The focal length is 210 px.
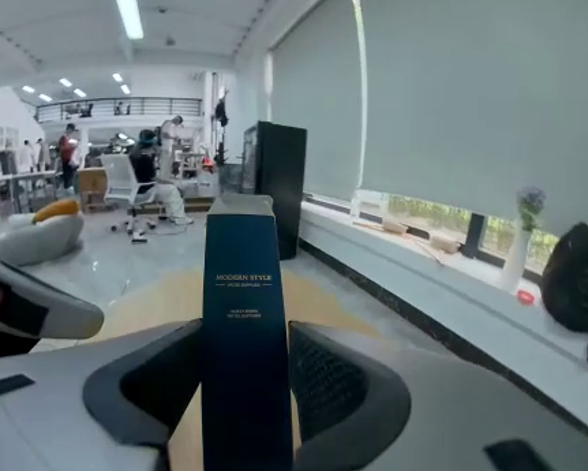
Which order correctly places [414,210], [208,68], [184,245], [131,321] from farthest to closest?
[208,68], [184,245], [414,210], [131,321]

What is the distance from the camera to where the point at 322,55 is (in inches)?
63.32

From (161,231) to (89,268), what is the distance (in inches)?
38.84

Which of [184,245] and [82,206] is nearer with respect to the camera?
[184,245]

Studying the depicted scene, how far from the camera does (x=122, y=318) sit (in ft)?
0.92

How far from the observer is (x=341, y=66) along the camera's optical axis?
4.805 feet

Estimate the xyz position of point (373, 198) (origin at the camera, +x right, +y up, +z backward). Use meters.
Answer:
(0.580, 0.261, -1.488)

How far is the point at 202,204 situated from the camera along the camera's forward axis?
3148 millimetres

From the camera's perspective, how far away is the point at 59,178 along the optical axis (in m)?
2.59

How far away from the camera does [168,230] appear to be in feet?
6.75

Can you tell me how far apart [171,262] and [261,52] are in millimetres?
3072

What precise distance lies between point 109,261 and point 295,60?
2.82 metres

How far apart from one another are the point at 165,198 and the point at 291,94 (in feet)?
6.42

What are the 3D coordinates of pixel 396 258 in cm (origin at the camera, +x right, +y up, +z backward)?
(57.0, -13.0, -113.1)

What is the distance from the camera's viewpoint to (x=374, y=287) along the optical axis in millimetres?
1292

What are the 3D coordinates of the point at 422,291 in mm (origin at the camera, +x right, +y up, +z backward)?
(665, -287, -1008)

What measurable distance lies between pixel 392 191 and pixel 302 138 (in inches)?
28.65

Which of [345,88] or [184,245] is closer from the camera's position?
[345,88]

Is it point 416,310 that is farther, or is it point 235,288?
point 416,310

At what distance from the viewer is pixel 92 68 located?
5.599 feet

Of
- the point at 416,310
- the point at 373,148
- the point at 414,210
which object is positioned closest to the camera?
the point at 416,310

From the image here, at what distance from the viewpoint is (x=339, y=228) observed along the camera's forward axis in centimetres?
151.1

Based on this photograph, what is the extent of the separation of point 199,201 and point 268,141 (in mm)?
2390
